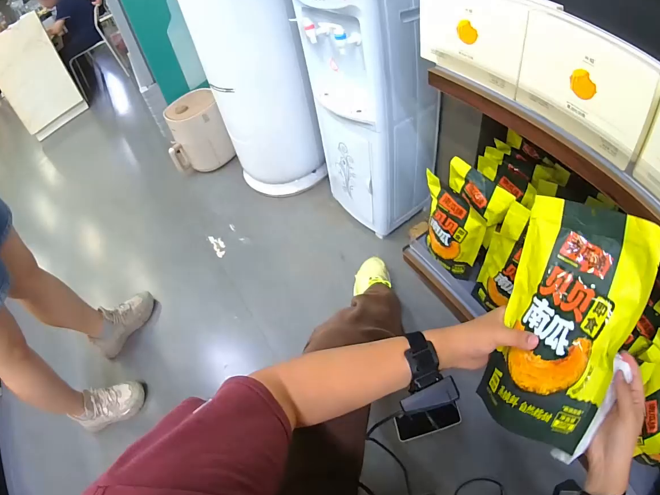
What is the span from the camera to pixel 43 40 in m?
1.493

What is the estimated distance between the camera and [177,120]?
1252 mm

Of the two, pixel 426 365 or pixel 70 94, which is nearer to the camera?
pixel 426 365

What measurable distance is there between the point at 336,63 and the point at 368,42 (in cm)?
18.3

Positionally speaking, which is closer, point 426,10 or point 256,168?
point 426,10

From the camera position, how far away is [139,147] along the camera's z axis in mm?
1806

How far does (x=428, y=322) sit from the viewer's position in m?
0.919

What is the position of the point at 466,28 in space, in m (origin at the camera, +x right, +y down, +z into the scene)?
(0.220, -0.325, 0.428)

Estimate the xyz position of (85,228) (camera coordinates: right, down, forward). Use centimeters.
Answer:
(-126.7, -8.9, 150.7)

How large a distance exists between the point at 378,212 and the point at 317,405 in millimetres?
737

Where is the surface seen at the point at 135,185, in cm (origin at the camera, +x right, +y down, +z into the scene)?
(-99.1, -31.6, 158.3)

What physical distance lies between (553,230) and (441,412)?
0.604 metres

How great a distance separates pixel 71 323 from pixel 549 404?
1027 mm

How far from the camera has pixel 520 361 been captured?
0.337 metres

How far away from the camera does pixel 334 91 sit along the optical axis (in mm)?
836

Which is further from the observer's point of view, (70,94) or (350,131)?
(70,94)

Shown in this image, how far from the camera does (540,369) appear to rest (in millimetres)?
315

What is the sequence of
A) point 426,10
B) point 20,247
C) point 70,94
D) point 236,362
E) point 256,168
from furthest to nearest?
1. point 70,94
2. point 256,168
3. point 236,362
4. point 20,247
5. point 426,10

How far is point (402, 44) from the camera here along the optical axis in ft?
2.107

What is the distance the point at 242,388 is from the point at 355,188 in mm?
792

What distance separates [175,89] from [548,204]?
61.61 inches

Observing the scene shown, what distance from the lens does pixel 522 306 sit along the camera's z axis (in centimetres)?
36.4

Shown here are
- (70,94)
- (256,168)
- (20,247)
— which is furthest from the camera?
(70,94)
